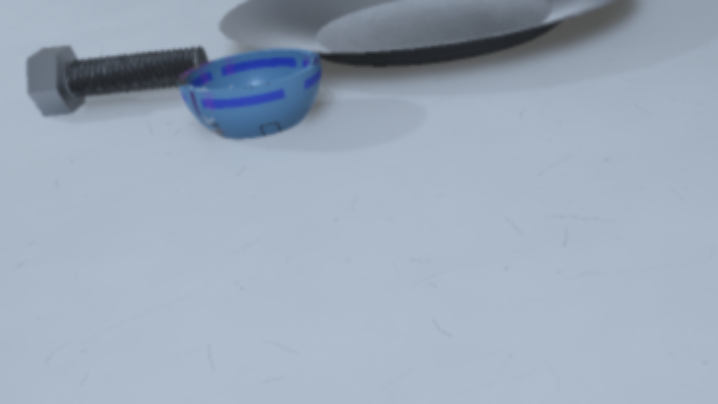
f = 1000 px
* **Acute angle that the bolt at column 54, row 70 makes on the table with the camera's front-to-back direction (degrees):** 79
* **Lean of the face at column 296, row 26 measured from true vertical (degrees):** 67
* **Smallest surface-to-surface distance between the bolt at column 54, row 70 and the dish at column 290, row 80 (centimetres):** 2.1
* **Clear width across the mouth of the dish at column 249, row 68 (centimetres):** 4.5
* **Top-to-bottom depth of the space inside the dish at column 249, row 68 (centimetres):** 1.7
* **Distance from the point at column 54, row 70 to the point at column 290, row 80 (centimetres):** 11.6
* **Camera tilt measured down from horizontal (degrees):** 23
